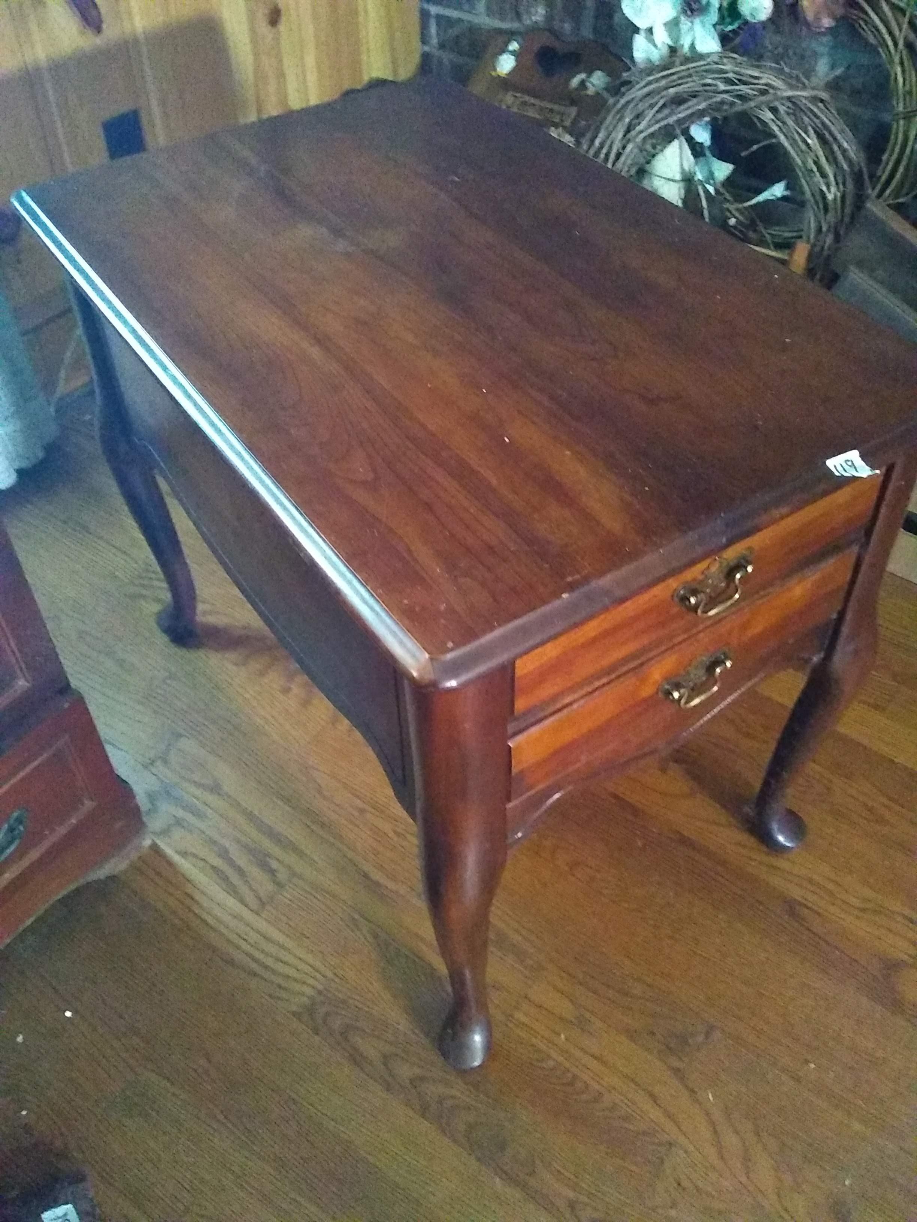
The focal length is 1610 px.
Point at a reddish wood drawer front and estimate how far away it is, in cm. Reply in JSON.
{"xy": [674, 617], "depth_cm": 148.9}
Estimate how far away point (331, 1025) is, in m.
1.93
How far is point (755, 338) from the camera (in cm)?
160.4
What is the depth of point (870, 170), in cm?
242.0
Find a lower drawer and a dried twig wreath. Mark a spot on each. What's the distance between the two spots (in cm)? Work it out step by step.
Lower drawer: pixel (674, 683), depth ≈ 158.2 cm
Dried twig wreath: pixel (767, 112), depth ≈ 229.7 cm
Offset in the image plane ≈ 81.6 cm
Depth offset = 229.7 − 158.2 = 71.5 cm
Total distance = √(offset in the image plane² + depth offset²) = √(81.6² + 71.5²) = 108.5 cm
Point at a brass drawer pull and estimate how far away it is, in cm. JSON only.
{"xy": [716, 587], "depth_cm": 148.7}
